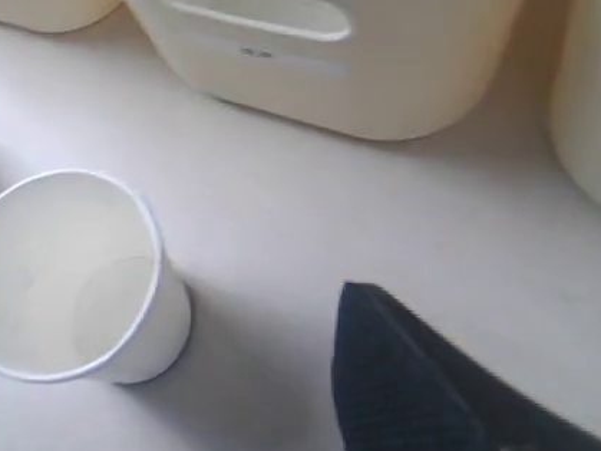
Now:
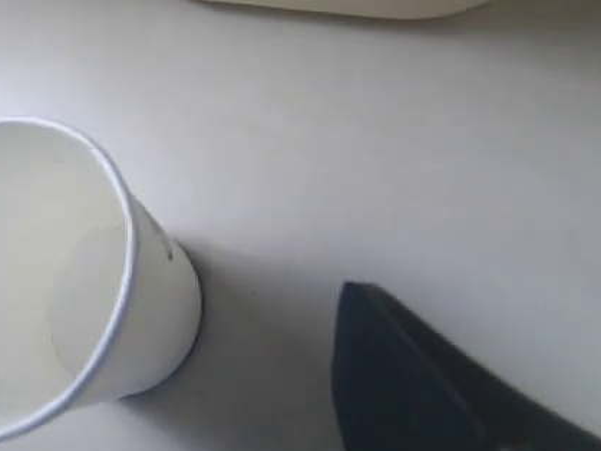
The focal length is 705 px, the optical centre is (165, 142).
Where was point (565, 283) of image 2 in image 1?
hidden
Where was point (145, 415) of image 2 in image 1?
[138, 402]
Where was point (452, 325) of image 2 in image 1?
hidden
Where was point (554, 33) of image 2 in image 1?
[469, 162]
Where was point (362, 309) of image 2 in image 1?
on the gripper
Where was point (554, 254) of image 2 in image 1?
[445, 321]
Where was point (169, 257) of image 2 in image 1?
[175, 285]
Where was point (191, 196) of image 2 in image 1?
[192, 242]
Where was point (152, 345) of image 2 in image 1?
[154, 344]
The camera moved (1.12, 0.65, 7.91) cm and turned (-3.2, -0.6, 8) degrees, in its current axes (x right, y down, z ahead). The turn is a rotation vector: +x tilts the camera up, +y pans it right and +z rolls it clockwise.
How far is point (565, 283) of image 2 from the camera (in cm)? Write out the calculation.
In image 1: hidden, so can't triangulate
Depth ≈ 19.0 cm
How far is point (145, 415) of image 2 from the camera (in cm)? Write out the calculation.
In image 1: (138, 402)
Lens distortion: small
Corrected for the turn = (138, 402) rotated by (3.2, 0.6, -8) degrees = (179, 359)
Parallax in y = 359 - 415 = -56 px
Pixels from centre = 359 - 142 = 217 px
Depth = (focal length · move down - pixels from centre · move ahead) / parallax = (705 · 0.65 - 217 · 7.91) / (-56) = (458.25 - 1716.47) / (-56) = -1258.22 / (-56) = 22.5 cm
